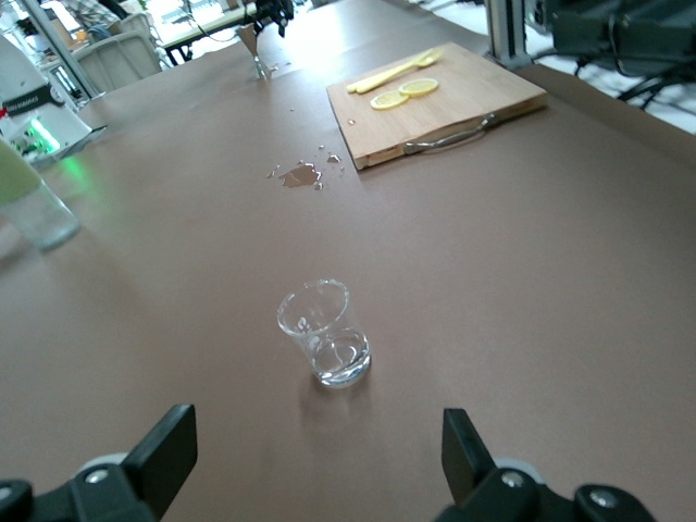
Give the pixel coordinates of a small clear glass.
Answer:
(324, 332)

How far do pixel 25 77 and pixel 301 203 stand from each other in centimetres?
95.1

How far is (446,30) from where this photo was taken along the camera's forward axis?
2.875ft

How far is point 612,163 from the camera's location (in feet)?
1.247

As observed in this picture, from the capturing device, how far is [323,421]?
0.270 m

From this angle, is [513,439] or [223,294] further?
[223,294]

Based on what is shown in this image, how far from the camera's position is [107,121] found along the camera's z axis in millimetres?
1232

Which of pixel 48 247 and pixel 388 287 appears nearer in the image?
pixel 388 287

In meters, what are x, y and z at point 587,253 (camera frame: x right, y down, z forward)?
(0.175, -0.007, 0.309)

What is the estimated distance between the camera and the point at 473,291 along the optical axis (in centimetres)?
31.5

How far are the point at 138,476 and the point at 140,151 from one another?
90.1cm

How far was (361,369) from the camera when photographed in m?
0.288

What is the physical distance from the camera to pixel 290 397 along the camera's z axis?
0.292 metres

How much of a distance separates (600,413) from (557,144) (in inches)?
11.85

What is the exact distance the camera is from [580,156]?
404 millimetres

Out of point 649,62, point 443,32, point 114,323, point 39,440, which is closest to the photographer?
point 39,440

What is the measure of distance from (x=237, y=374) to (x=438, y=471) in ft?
0.551

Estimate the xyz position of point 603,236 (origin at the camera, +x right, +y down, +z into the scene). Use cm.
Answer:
(19.2, -2.0, 31.8)
